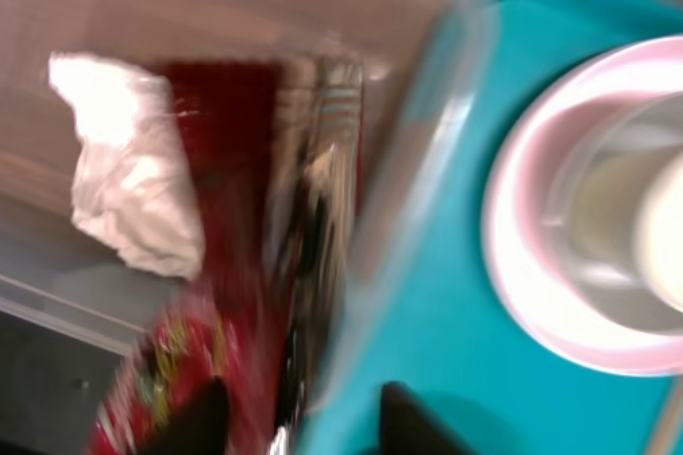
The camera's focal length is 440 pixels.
how much left or right till im lined up with the pink plate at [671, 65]
(Unit: millimetres)
Answer:
right: 194 millimeters
How far forward along the gripper's axis does the pink plate sit relative to the gripper's fingertips? (Unit: millimetres)
Answer:
177 millimeters
What's the tool-frame vertical offset between the gripper's line and the pink plate? (Unit: millimetres)
Answer:
up: 55 millimeters
